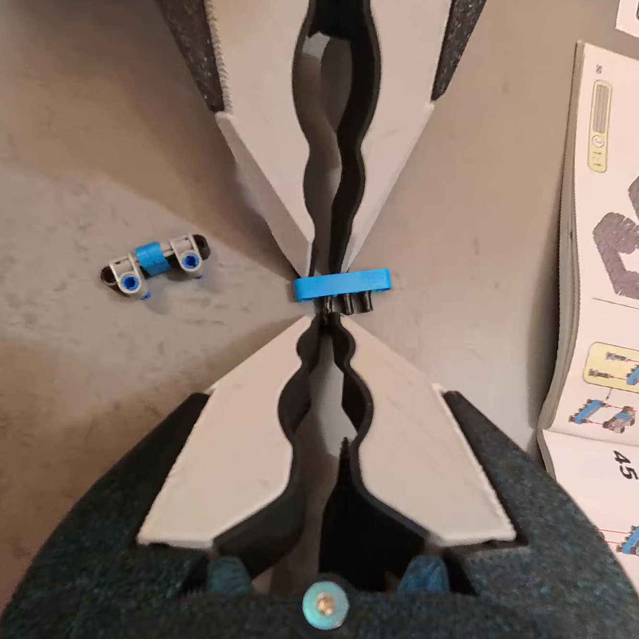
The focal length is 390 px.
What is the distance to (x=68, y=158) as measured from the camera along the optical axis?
0.156 meters

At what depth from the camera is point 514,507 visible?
0.210ft

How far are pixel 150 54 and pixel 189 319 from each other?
0.354 feet

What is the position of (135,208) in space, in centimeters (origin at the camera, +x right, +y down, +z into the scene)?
(-7.1, -4.1, 15.6)

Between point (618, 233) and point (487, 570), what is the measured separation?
6.85 inches

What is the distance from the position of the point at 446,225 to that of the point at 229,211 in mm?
92

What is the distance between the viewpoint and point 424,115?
0.404ft

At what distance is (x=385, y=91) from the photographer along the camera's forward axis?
0.116 m

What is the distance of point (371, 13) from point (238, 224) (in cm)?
8.1

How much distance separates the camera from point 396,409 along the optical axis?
88 millimetres

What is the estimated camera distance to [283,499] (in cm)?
6.7

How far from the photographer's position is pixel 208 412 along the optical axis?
0.088 meters

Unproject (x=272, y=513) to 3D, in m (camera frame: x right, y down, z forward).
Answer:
(-0.008, 0.035, 0.065)

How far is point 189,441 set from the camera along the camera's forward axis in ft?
0.263

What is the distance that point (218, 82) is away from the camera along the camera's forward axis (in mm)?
103

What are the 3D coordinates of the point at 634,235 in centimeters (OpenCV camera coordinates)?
(13.9, -3.5, 17.2)
